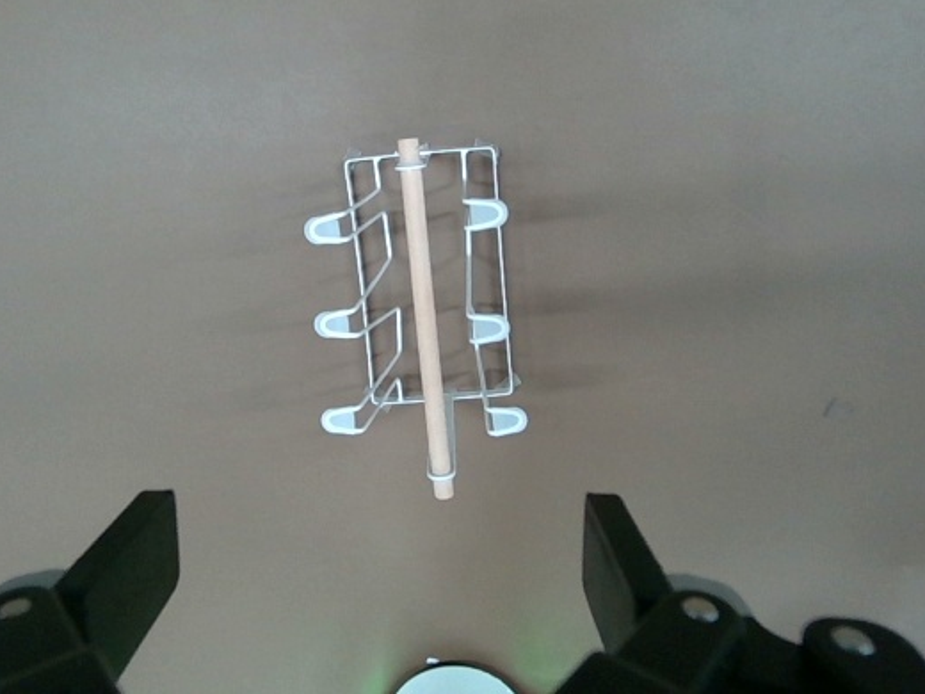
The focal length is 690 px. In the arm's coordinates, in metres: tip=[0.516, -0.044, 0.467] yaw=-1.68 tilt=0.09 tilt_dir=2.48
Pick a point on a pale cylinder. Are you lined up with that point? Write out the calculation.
Pale cylinder: pixel (408, 146)
Spot straight below the gripper: (428, 296)
Error right in the picture ≈ -0.011 m
Error up in the picture ≈ 0.097 m
Picture right, in the arm's axes = (cos(yaw), sin(yaw)) = (cos(-1.68), sin(-1.68)) = (-0.109, -0.994)
Picture up, in the arm's axes = (-sin(yaw), cos(yaw)) = (0.994, -0.109)
Move = error right × picture right + error up × picture up = -0.011 × (-0.109, -0.994) + 0.097 × (0.994, -0.109) = (0.098, 0.000) m
New position = tip + move = (0.516, -0.044) + (0.098, 0.000) = (0.614, -0.044) m
Distance to move = √(0.098² + 0.000²) = 0.098 m
Lined up (within 0.02 m)? 0.098 ≥ 0.02, so no
